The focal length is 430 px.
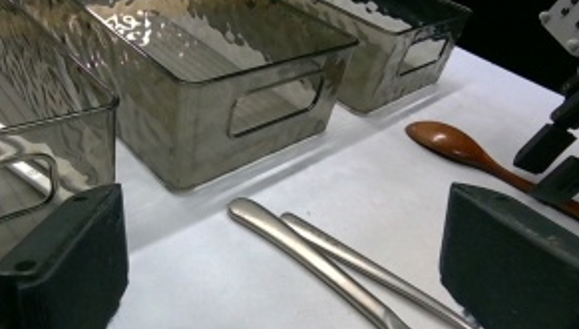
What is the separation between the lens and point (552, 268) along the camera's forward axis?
7.3 centimetres

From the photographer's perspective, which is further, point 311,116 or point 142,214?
point 311,116

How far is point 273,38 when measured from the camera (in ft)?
1.193

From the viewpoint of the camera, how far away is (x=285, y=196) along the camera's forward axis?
11.08 inches

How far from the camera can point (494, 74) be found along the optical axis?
0.541m

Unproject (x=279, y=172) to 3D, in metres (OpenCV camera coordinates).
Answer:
(-0.008, 0.006, 0.300)

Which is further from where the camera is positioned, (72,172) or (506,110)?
(506,110)

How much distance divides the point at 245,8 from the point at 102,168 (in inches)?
8.99

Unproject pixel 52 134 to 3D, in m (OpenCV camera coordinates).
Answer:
(-0.098, -0.012, 0.170)

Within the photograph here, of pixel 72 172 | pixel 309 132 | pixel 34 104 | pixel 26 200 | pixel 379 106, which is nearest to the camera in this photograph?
pixel 72 172

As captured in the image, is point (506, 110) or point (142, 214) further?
point (506, 110)

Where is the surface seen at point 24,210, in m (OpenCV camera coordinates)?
(-0.118, 0.020, 0.182)

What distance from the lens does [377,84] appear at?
1.216ft

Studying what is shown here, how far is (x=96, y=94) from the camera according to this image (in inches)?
7.96

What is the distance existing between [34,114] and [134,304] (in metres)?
0.168

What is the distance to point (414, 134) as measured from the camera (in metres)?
0.374

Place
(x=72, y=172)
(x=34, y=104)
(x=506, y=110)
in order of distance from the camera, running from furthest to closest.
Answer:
(x=506, y=110)
(x=34, y=104)
(x=72, y=172)

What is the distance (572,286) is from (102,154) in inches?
7.26

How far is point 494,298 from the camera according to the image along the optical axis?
8.6 centimetres

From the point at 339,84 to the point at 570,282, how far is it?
0.868ft

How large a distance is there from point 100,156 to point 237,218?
0.088 meters

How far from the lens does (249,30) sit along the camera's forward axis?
0.381 m

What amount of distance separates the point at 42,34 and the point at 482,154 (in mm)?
325
